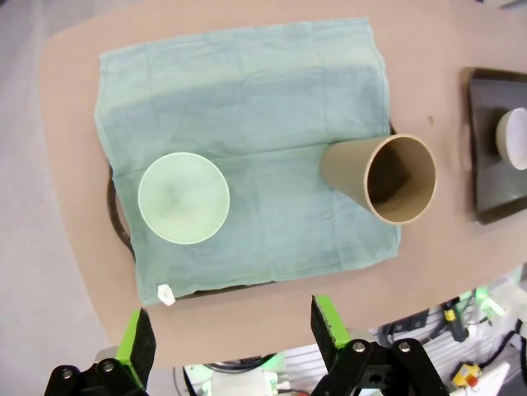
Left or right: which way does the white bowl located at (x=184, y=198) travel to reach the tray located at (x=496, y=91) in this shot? right
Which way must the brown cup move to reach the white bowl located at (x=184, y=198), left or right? left
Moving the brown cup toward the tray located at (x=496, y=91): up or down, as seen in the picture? up
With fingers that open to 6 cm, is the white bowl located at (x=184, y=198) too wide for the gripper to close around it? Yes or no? yes
